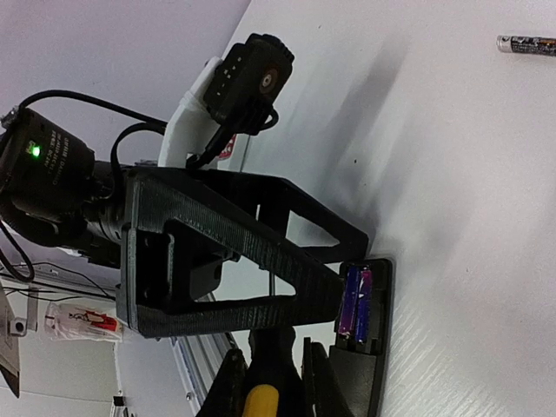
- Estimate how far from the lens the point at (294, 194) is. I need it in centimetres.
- 19.7 centimetres
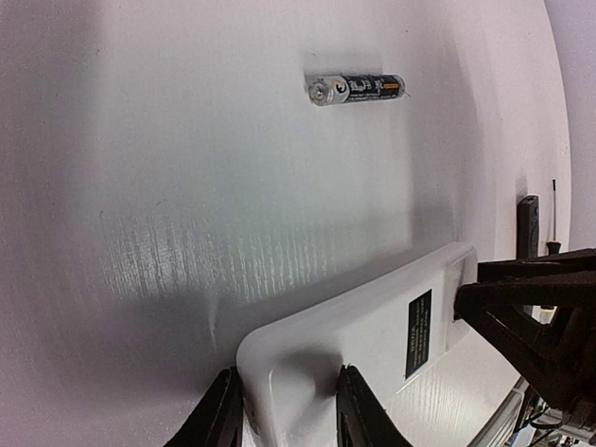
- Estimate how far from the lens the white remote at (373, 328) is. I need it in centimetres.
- 10.3 centimetres
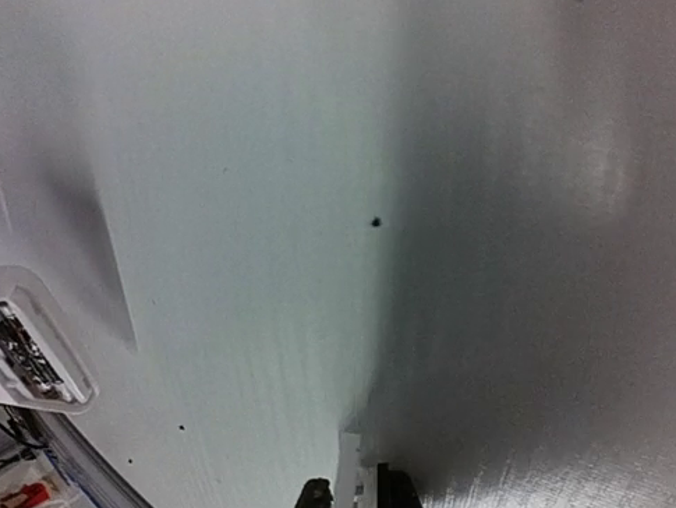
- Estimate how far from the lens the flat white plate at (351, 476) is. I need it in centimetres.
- 8.7 centimetres
